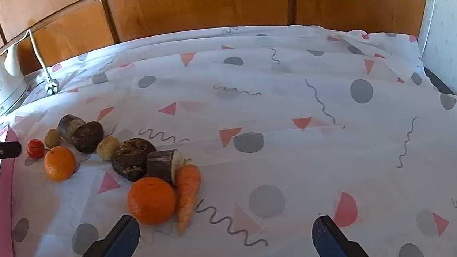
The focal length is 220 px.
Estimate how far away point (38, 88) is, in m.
0.404
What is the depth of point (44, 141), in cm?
23.5
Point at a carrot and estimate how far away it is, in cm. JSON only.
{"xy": [188, 195], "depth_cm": 17.6}
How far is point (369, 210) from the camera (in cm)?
15.9
